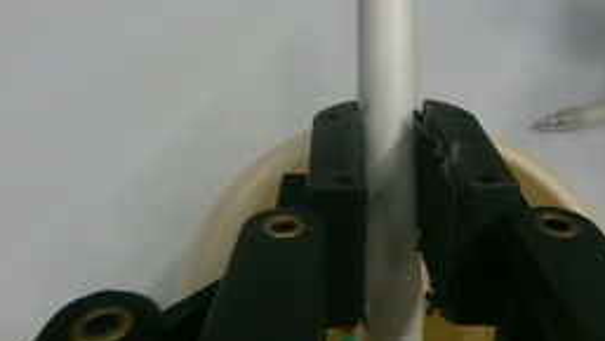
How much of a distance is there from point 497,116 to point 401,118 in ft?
0.628

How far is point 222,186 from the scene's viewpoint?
0.227m

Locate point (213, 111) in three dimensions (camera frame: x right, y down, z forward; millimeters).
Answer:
(-43, -29, 250)

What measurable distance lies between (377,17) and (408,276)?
1.77 inches

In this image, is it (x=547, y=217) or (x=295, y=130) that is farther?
(x=295, y=130)

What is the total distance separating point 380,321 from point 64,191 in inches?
6.91

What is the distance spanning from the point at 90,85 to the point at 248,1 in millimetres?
101

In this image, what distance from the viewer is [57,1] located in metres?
0.288

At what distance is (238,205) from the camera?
0.095 m

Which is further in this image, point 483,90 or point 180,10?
point 180,10

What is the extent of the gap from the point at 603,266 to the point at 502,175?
0.019 metres

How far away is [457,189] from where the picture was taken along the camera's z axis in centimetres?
7.4

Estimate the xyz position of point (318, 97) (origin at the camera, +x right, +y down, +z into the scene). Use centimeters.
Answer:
(0.9, -3.7, 25.9)

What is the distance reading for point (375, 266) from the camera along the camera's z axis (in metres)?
0.091

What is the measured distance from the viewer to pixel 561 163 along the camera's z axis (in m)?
0.243

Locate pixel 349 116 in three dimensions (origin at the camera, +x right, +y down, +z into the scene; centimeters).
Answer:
(0.8, -1.0, 8.9)

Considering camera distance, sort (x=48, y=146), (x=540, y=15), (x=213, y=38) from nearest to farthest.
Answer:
(x=48, y=146) < (x=213, y=38) < (x=540, y=15)

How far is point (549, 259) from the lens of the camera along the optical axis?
63 millimetres

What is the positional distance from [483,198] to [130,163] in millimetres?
189

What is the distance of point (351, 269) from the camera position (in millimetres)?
76

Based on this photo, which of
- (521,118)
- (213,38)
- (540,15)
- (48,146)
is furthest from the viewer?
(540,15)

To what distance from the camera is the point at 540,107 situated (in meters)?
0.263
